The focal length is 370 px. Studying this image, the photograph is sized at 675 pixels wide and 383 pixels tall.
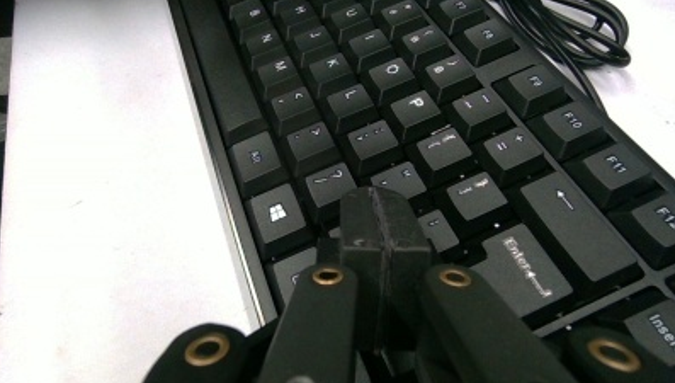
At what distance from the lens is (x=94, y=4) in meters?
0.215

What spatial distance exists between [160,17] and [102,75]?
0.151ft

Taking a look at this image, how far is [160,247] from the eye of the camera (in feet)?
0.443

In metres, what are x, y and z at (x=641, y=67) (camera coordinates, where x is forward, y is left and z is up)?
(0.153, -0.126, 0.051)

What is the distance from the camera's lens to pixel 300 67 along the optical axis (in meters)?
0.153

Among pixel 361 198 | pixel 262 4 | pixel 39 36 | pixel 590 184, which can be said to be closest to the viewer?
pixel 361 198

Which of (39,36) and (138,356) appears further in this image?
(39,36)

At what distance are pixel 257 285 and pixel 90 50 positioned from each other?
0.172 meters

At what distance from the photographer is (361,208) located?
8.1cm

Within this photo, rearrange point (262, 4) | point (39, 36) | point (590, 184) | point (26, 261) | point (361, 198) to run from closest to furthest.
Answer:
point (361, 198) → point (590, 184) → point (26, 261) → point (262, 4) → point (39, 36)

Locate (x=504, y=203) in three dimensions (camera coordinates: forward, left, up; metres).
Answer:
(0.109, -0.049, -0.003)

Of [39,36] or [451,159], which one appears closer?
[451,159]

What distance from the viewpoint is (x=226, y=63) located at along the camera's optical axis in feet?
0.509

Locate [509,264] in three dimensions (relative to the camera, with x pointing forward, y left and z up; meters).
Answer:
(0.101, -0.047, -0.020)

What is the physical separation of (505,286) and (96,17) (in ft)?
0.813

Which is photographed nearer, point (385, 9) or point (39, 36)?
point (385, 9)

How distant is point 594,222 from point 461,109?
5.2 centimetres

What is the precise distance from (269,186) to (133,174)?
0.069 meters

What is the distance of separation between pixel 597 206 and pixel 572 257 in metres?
0.021

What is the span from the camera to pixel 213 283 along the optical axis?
0.126 meters

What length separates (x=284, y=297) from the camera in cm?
10.4

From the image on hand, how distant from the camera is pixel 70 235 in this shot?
0.467ft

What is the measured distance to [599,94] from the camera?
0.488 ft
